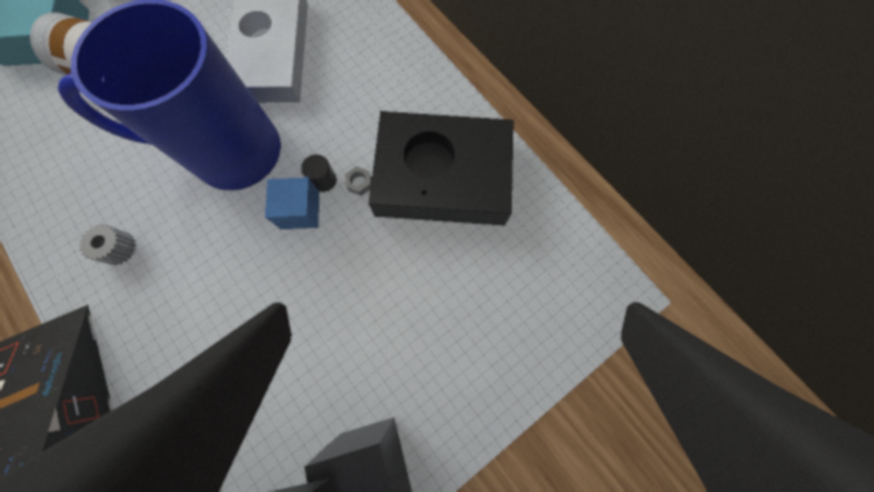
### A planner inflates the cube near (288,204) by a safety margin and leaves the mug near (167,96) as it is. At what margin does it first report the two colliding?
About 0.8 in.

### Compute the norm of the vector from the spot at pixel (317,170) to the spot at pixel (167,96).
About 4.0 in.

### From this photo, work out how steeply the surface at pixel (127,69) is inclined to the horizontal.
About 90°.

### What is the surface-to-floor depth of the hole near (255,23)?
About 0.8 in.

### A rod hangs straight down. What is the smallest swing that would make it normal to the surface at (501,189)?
About 0°.

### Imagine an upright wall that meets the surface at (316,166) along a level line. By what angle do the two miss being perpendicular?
About 0°.

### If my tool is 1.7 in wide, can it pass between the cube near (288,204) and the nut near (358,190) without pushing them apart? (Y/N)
N.

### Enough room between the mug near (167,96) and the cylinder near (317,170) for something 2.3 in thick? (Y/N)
N.

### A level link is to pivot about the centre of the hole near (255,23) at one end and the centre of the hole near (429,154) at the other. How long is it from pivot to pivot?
About 7.7 in.

